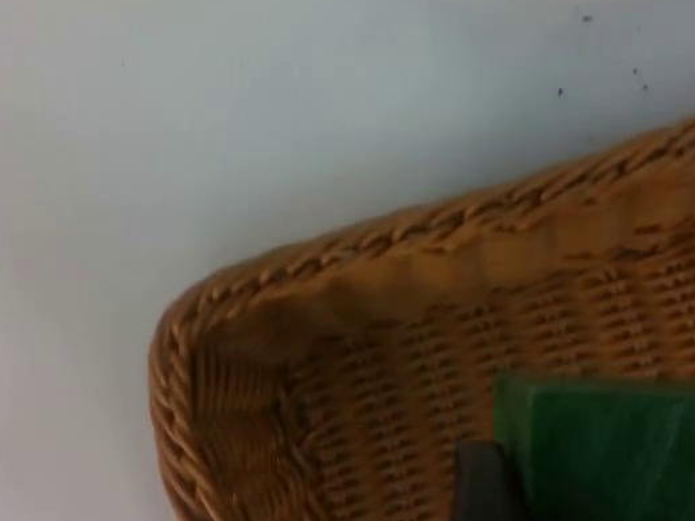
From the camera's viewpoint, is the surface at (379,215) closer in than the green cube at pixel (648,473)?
no
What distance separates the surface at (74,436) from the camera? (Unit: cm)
31.7 centimetres
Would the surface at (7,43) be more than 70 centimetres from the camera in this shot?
no
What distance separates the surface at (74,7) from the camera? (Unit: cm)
33.3 centimetres
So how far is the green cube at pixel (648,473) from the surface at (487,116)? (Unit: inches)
9.3 inches
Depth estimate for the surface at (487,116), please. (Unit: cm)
31.8 centimetres
